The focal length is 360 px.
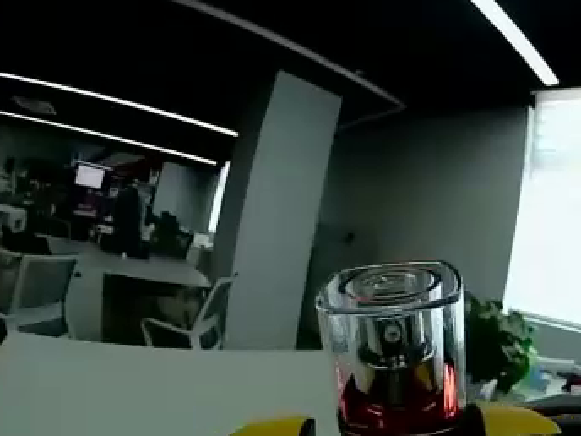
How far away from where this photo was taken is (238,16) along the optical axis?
100.39 inches

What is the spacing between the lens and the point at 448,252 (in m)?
2.831

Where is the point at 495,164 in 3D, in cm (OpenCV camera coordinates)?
(167.2, -47.4, 260.3)

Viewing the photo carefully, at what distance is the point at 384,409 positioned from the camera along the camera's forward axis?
0.292 feet

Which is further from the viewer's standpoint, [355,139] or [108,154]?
[108,154]

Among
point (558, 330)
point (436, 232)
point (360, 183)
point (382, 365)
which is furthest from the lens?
point (360, 183)

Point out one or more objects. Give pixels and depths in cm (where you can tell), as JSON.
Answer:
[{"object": "grey pillar", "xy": [272, 210], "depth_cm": 323.8}, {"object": "green plant", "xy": [500, 342], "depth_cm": 88.1}, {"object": "white table", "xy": [78, 414]}]

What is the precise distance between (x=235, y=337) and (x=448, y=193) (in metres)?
2.312

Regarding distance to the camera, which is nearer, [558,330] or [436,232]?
[558,330]

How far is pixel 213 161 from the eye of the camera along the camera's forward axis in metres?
5.724

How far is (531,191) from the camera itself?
2.302 m

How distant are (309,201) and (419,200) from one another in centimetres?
104.8

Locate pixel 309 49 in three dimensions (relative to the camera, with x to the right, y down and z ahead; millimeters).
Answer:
(97, -1463, 2908)

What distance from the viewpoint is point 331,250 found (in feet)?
13.891

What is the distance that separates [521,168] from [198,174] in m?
4.656

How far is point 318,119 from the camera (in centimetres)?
341.2

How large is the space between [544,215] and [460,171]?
3.009 ft

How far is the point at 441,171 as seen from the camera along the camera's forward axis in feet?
10.148
